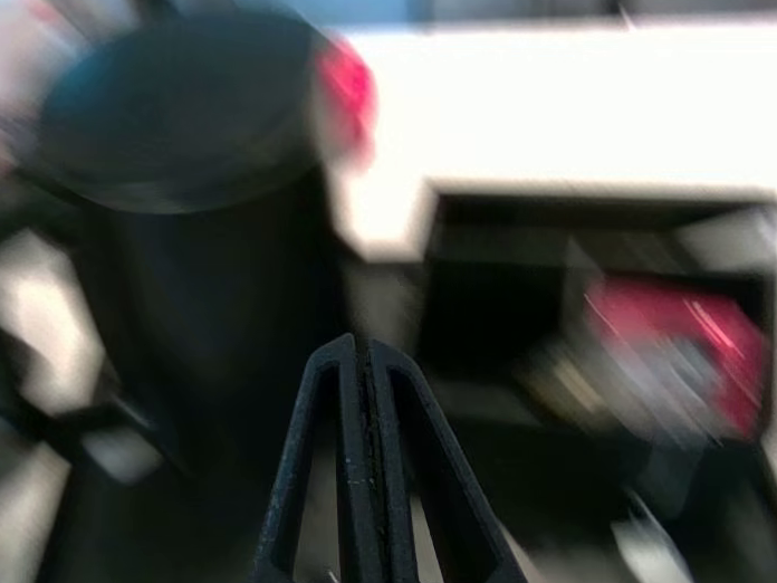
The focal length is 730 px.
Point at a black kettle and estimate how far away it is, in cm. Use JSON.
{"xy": [165, 183], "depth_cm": 23.7}
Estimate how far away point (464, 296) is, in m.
0.373
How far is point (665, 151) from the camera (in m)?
0.504
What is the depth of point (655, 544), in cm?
33.8
